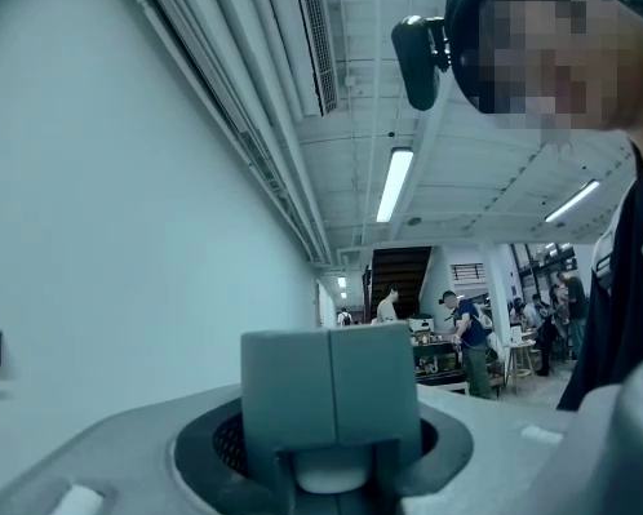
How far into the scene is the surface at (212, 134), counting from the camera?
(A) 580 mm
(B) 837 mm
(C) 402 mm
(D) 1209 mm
D
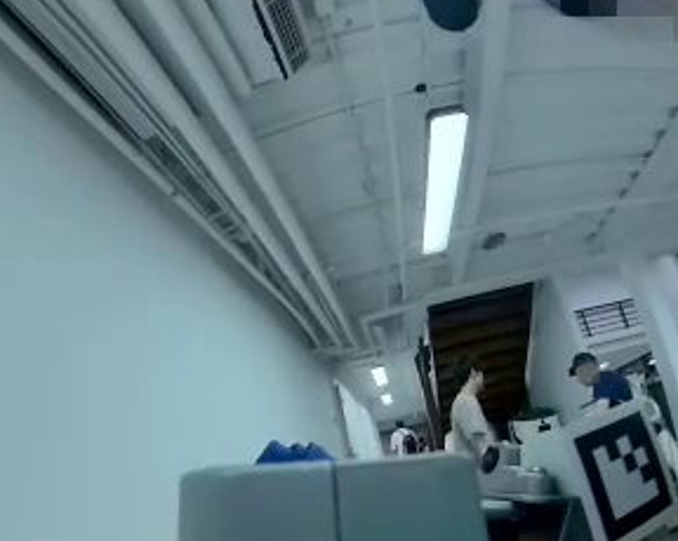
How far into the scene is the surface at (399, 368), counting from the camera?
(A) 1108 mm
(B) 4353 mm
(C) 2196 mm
B
